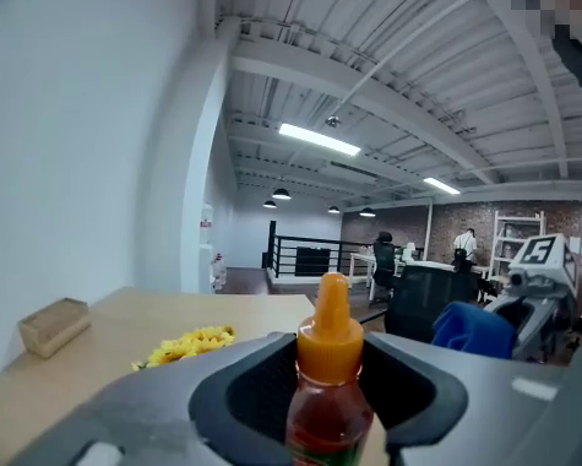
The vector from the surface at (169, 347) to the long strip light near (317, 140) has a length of 2.58 m.
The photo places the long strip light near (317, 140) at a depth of 2.34 m.
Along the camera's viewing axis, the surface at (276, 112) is 2.74 m out.
